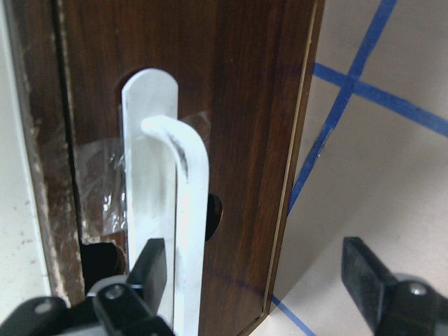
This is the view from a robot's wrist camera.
end effector line-up move for the handle seen at x=190, y=211 (cm) ... left by 3 / up by 2
